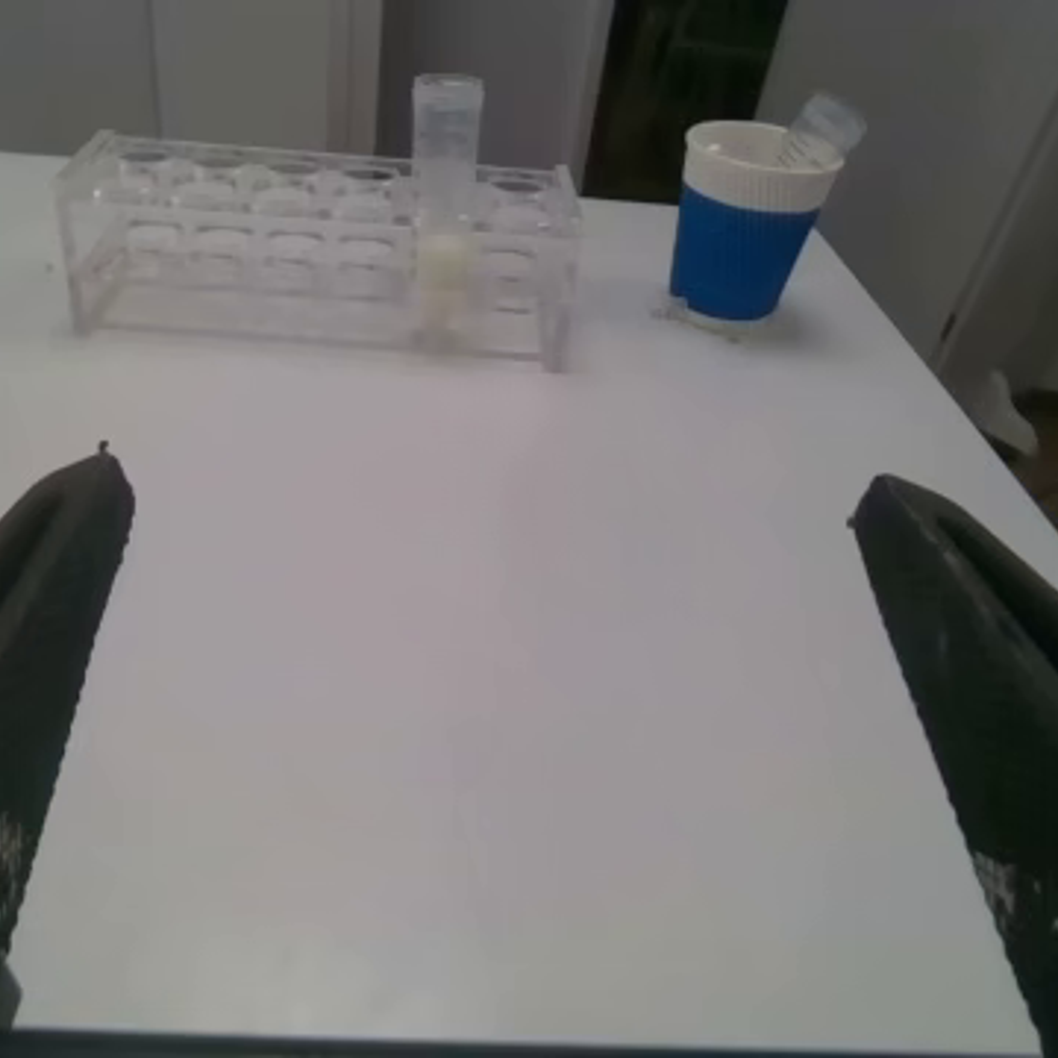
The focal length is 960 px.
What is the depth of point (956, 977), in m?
0.237
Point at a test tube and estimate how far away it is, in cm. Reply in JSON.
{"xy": [445, 221], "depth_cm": 43.7}
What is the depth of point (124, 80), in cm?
129.0
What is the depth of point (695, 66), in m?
2.398
